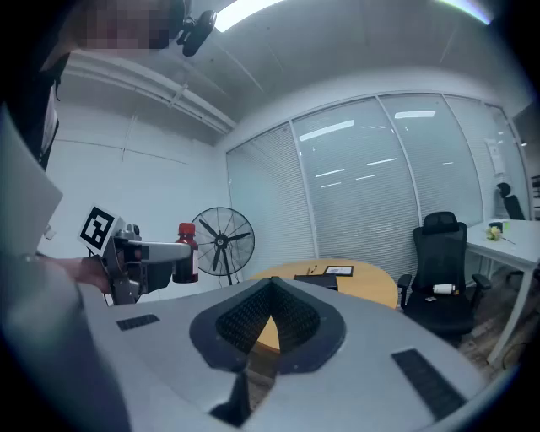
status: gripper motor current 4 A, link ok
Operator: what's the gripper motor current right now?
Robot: the gripper motor current is 4 A.
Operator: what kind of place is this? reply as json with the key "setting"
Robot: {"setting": "office"}
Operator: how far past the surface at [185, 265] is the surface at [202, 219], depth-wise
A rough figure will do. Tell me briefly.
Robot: About 1.1 m further away.
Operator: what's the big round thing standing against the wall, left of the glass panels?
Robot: a black fan
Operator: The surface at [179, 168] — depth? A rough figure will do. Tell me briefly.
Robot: Estimated at 1.4 m.
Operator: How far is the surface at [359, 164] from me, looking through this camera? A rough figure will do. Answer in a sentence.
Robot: Its depth is about 1.1 m.
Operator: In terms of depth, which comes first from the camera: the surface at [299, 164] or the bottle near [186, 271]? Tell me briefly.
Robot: The bottle near [186, 271], it seems.
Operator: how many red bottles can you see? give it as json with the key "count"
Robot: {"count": 1}
